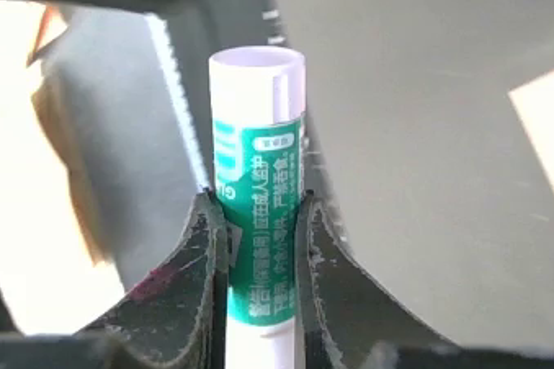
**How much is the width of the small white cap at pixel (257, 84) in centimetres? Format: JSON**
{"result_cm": 1.9}

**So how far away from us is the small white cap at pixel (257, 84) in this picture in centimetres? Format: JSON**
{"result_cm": 12.6}

